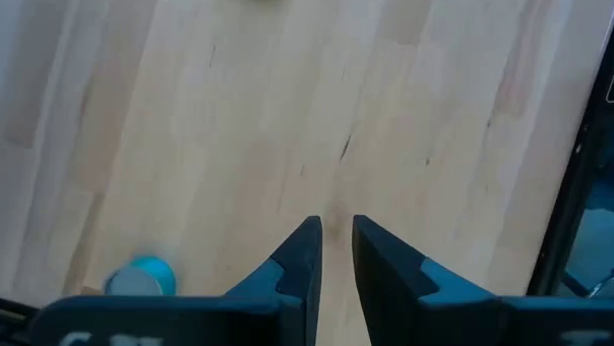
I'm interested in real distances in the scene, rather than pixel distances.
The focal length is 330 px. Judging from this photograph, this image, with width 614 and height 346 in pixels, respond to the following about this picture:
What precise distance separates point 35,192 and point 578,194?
0.597 m

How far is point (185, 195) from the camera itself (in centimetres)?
36.0

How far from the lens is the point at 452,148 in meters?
0.355

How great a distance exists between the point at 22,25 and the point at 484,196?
0.539 m

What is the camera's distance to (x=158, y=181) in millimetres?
359

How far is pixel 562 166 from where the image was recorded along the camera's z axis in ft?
1.166

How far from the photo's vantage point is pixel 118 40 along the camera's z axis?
1.163 feet

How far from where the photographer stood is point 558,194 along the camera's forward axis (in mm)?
356

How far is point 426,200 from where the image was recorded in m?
0.358

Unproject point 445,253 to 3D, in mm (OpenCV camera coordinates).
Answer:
(151, 88, 359)

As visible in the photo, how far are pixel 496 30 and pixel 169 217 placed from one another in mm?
408

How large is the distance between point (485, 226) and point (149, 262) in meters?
0.364

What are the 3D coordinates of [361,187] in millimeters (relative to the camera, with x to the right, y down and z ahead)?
(59, 16, 358)

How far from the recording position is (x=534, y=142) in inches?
13.96

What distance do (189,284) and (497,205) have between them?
34.9 centimetres

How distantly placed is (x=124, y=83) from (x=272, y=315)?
0.393m

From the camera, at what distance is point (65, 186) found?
0.361m

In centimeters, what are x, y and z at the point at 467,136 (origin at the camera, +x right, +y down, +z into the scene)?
(17.2, -3.9, 35.5)
